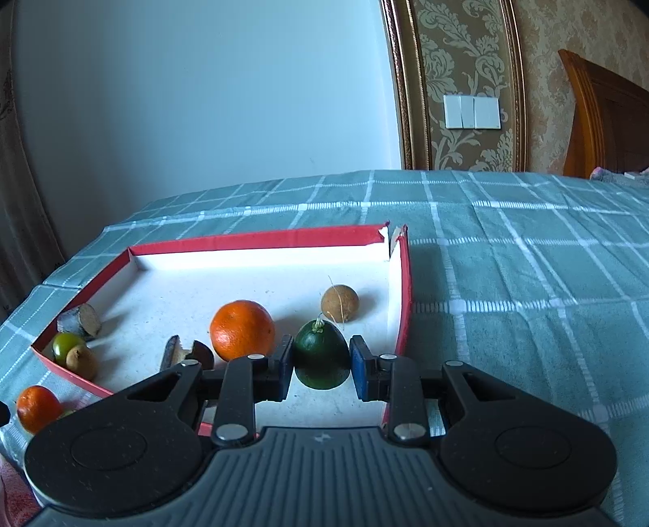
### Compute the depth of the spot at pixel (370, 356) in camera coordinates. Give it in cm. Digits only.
10.6

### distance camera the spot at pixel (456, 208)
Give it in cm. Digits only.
36.0

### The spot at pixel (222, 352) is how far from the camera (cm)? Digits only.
18.0

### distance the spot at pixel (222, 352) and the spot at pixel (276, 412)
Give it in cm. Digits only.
5.1

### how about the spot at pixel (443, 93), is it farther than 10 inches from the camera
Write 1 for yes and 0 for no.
1

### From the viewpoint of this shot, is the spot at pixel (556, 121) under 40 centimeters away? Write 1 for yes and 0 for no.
0

